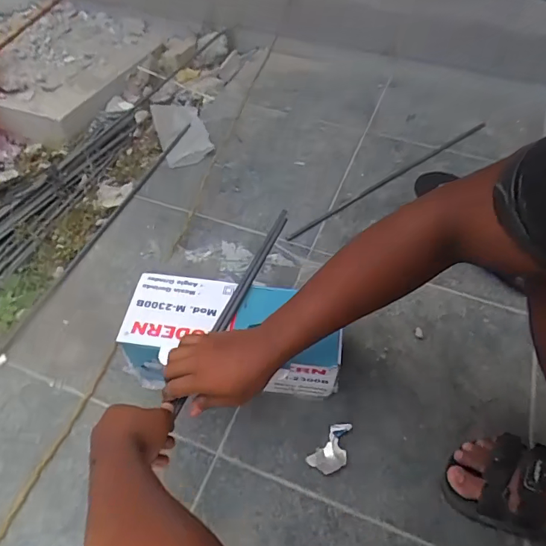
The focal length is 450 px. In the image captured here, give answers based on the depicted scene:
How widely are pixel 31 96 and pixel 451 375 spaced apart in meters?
1.09

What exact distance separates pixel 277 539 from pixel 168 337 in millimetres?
285

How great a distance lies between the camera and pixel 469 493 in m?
0.56

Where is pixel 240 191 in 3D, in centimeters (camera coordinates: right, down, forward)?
(-6.8, -17.1, 93.9)

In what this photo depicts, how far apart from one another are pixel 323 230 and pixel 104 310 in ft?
1.40

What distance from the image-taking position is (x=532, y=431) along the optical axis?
2.033 feet

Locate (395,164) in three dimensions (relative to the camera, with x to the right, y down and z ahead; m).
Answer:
(0.273, -0.242, 0.997)

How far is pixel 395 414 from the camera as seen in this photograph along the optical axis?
64.8 centimetres

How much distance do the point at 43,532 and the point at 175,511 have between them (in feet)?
1.22

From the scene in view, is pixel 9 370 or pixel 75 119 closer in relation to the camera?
pixel 9 370

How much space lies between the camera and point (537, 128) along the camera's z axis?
3.634 ft

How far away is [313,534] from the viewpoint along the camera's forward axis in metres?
0.55

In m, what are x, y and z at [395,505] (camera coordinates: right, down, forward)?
(0.158, 0.299, 0.574)

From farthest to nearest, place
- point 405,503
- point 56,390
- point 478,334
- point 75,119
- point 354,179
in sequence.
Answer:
point 75,119 > point 354,179 > point 478,334 > point 56,390 > point 405,503

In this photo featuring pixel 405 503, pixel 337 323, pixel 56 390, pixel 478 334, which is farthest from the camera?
pixel 478 334

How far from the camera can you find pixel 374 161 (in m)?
1.01

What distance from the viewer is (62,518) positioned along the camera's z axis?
558 mm

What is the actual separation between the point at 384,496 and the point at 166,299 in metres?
0.39

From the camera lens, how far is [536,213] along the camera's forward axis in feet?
1.10

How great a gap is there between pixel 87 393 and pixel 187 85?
85.9 centimetres

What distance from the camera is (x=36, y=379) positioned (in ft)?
2.19

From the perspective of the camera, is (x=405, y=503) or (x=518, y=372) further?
(x=518, y=372)
